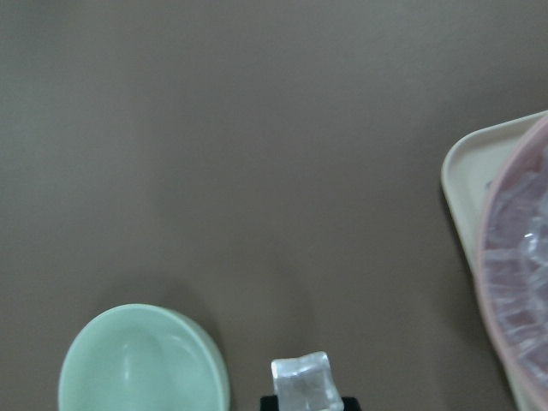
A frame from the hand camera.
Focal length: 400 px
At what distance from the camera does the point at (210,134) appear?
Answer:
35.2 cm
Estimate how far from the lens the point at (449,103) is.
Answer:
29.8 cm
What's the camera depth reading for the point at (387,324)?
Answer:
29.2 cm
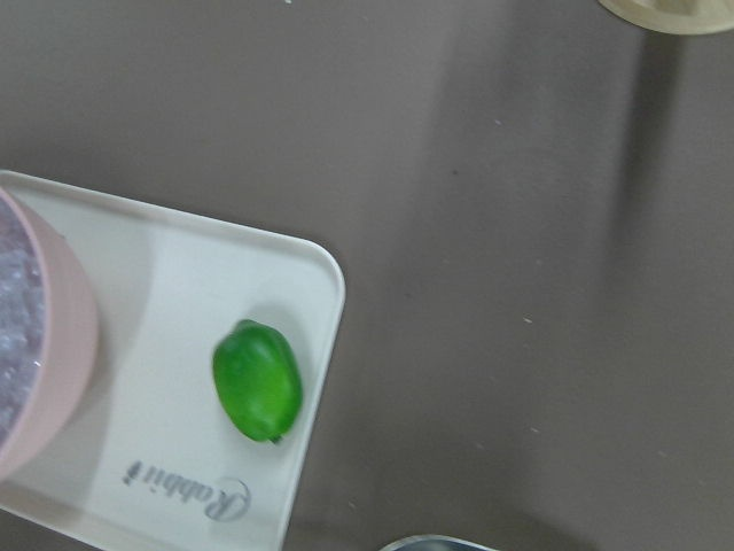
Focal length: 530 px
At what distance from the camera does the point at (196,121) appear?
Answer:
39.0 cm
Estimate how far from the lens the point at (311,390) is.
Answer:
33.6 cm
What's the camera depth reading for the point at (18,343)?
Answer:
31.9 cm
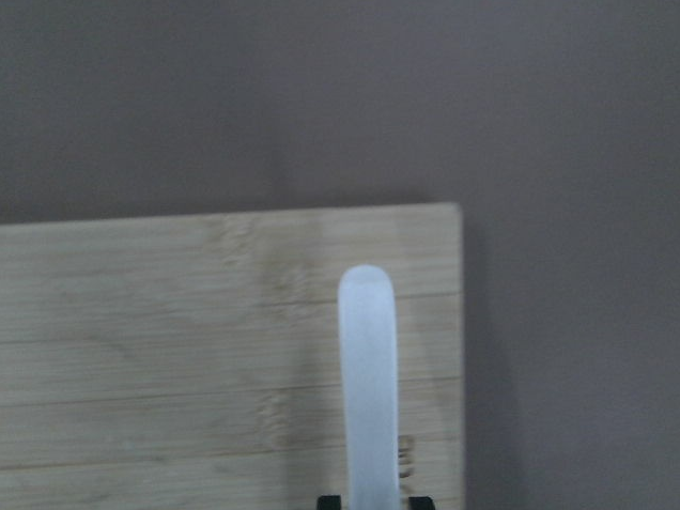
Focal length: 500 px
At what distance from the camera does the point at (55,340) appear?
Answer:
19.8 cm
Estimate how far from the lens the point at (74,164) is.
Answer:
21.7 cm
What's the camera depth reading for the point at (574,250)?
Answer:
23.8 cm
